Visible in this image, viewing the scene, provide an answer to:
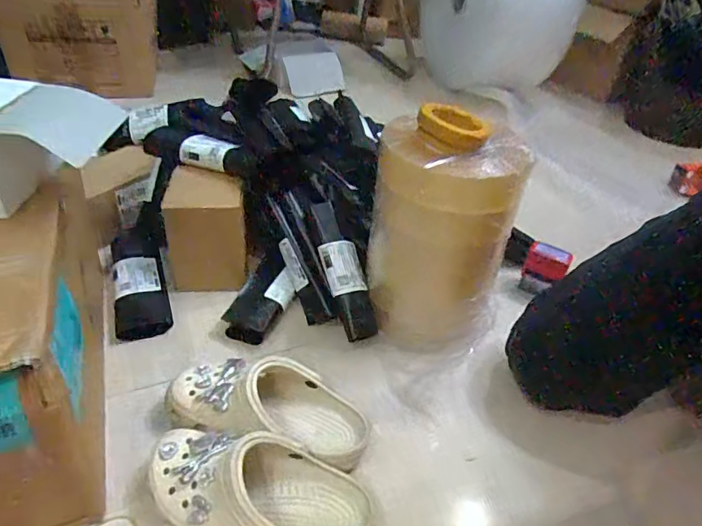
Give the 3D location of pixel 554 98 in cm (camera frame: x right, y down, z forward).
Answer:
(58.1, -47.0, 141.8)

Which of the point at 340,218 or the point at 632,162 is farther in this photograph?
the point at 632,162

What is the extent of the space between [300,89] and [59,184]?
971mm

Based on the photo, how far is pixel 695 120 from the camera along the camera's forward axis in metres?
1.357

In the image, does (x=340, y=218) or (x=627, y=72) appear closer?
(x=340, y=218)

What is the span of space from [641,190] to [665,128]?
0.644 ft

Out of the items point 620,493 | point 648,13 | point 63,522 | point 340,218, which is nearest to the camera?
point 63,522

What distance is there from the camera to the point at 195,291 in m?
0.748

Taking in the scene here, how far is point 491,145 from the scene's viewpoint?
586 mm

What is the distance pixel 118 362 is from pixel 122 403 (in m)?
0.065

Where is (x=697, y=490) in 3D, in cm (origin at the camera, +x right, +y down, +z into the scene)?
(38.4, 25.2, 55.9)

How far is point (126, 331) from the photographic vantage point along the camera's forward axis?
0.686 meters

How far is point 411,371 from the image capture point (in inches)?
26.66

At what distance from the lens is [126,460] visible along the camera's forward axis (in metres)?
0.563

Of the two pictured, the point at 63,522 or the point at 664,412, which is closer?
the point at 63,522

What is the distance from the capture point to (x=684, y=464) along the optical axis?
1.893 feet

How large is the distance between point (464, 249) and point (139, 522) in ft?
1.464

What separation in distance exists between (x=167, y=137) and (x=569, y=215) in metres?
1.081

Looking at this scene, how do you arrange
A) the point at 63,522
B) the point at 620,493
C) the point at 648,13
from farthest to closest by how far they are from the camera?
the point at 648,13
the point at 620,493
the point at 63,522

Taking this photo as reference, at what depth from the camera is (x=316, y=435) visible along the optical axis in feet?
1.840

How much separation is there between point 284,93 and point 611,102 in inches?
37.88

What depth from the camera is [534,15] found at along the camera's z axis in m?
1.408

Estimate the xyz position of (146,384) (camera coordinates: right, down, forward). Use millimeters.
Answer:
(-253, 150, 630)
